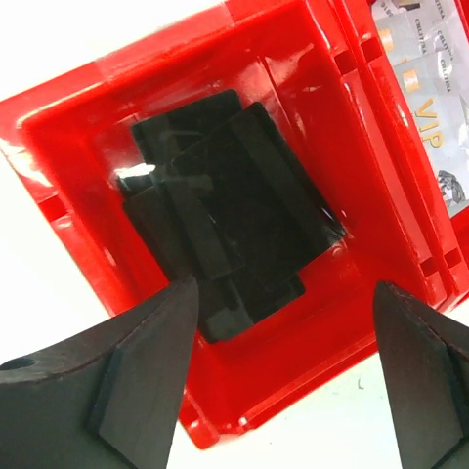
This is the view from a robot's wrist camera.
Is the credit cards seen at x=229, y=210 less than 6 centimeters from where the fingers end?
no
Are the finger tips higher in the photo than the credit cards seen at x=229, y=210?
no
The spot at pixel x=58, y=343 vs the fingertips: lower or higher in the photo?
lower
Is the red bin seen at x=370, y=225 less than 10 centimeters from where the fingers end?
yes
